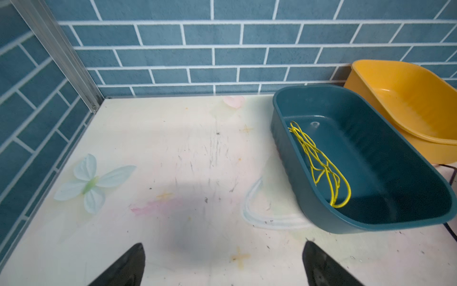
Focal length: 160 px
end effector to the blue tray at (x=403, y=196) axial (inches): 4.4
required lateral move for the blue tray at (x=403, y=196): right
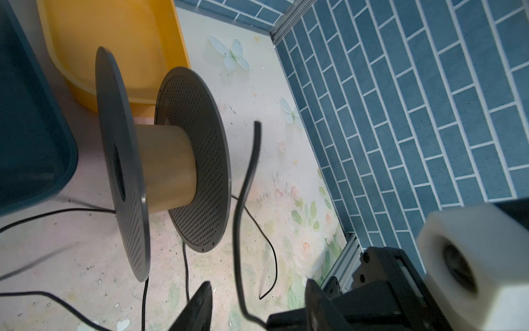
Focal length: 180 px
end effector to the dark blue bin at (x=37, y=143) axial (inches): 6.2
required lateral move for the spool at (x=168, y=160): left
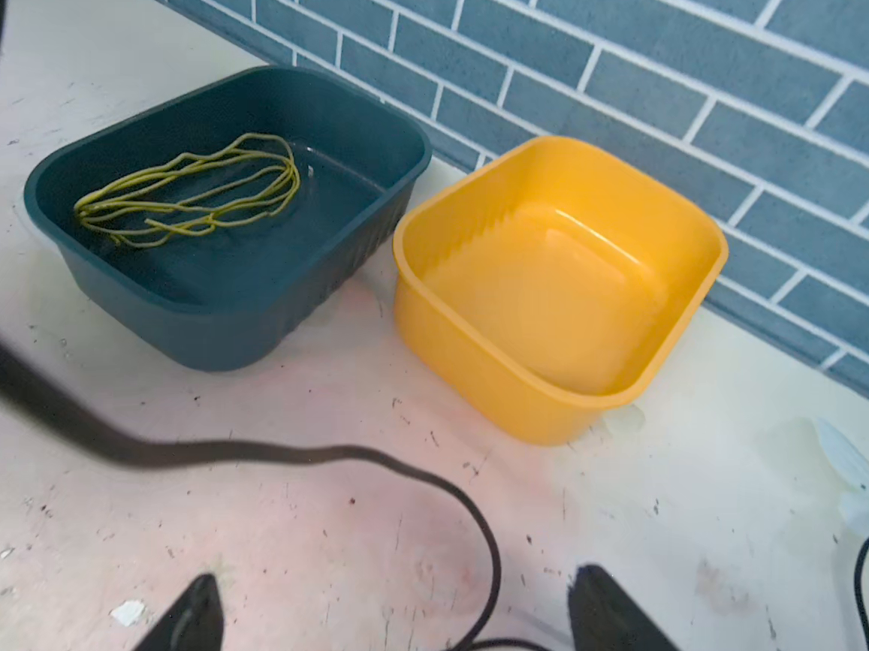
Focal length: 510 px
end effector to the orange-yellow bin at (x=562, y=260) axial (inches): 12.9
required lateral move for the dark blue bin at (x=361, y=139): left
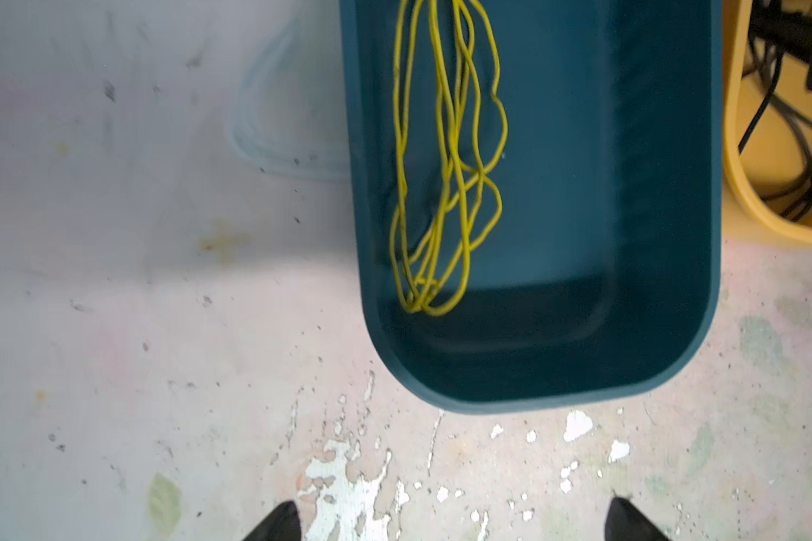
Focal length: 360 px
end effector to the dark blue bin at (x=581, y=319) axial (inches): 5.4
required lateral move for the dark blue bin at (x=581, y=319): right
